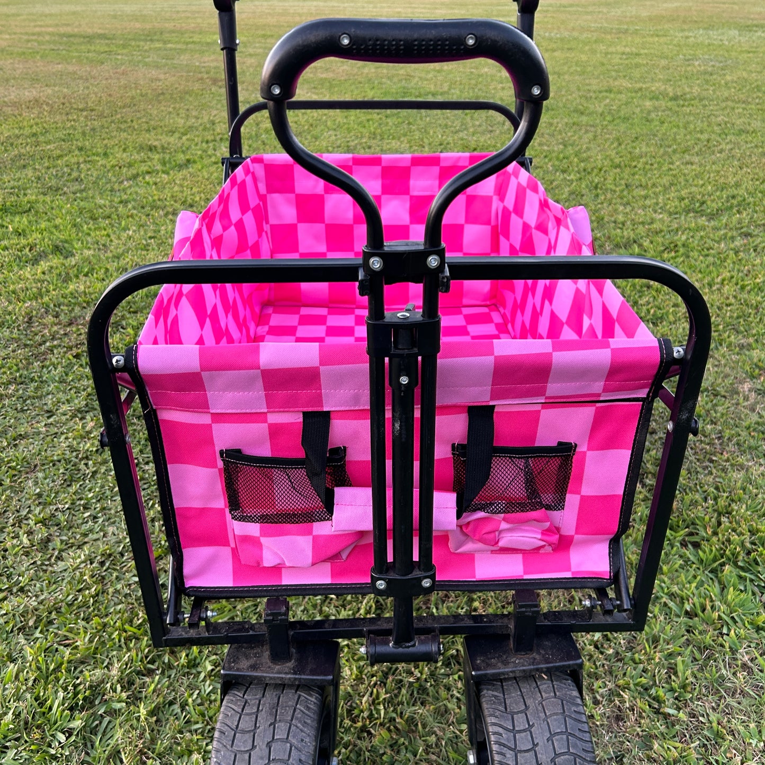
Give me the range from the camera to the black rubber handle grip. I need it in mm.
801 mm.
camera to the vertical black pole seen at (x=403, y=479) distance pls
I need it in mm.
957 mm.
So which is larger, the black plastic clamp seen at (x=403, y=261) or else the black rubber handle grip?
The black rubber handle grip.
